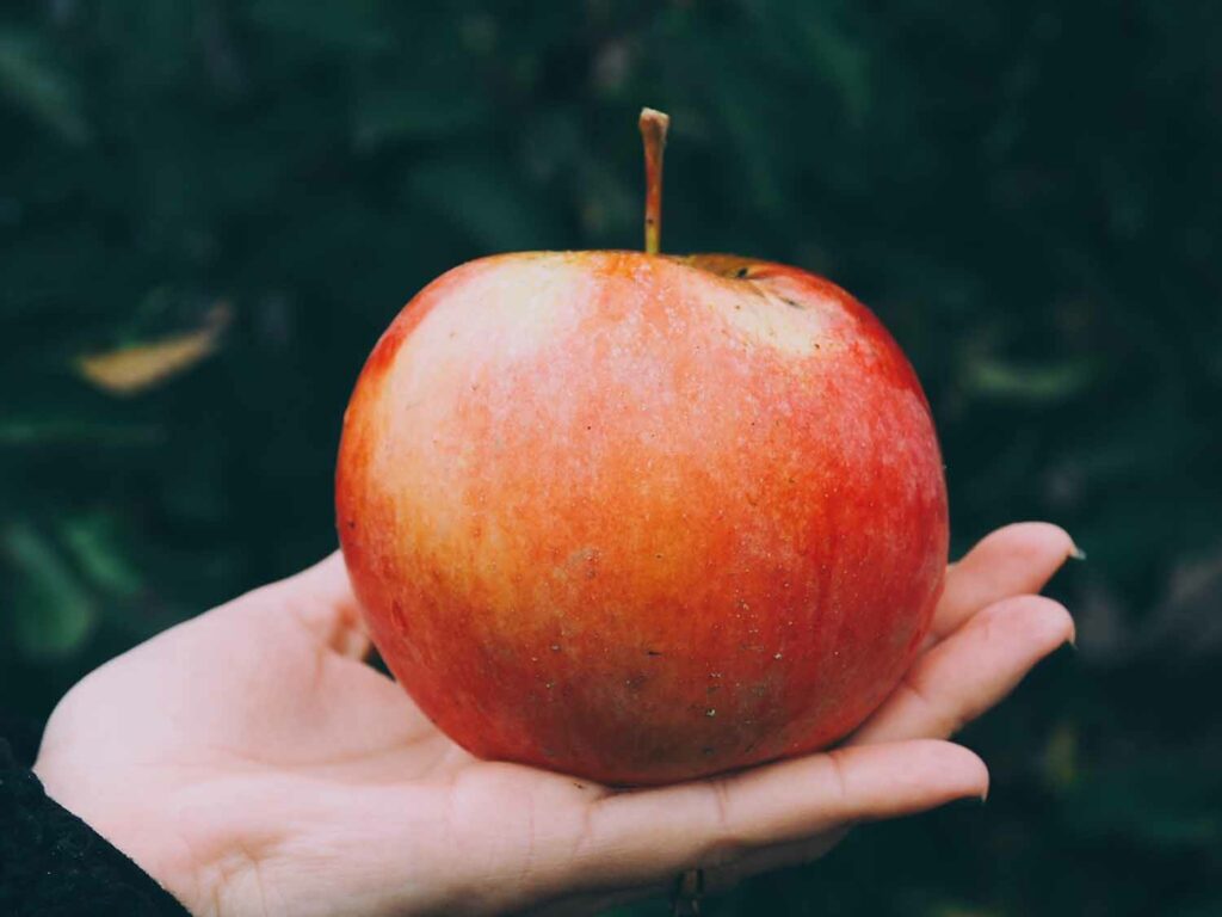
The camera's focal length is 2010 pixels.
Q1. How much further from the camera does the spot at [26, 573] appear to be than the apple @ [640, 510], in mm?
A1. 103mm

Q2. Report the depth value at the spot at [320, 702]. Use mm.
A2. 338mm

Q3. Tell me the distance from the viewpoint to the apple stem @ [654, 173]. Use mm.
A3. 311mm

Q4. What depth does the camera see the spot at [680, 338] at, in mm?
A4. 287mm

Q5. How far off is the apple stem @ [654, 173] from the apple @ [640, 510], in mm?
A5. 60mm

Q6. How far from the camera would you say the spot at [1178, 312] is, in mm?
A6. 415mm

Q7. What is the direct line distance between the spot at [320, 702] and the spot at [1178, 312], in mm?
A7. 197mm

Q8. Determine the distance from the spot at [26, 573] to the spot at [680, 338]. Use mm.
A8. 160mm

